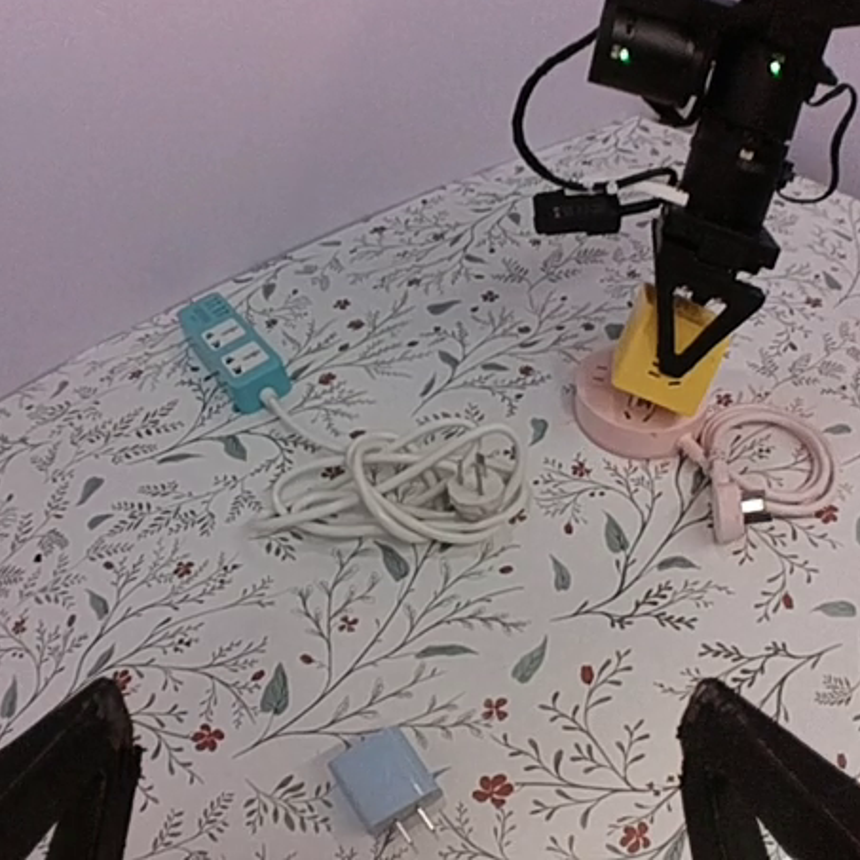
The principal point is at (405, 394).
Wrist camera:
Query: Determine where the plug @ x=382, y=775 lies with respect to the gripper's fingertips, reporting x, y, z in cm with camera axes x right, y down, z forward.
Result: (-1.1, 13.3, 18.5)
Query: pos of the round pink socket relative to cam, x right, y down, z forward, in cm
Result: (15.2, 2.3, 41.6)
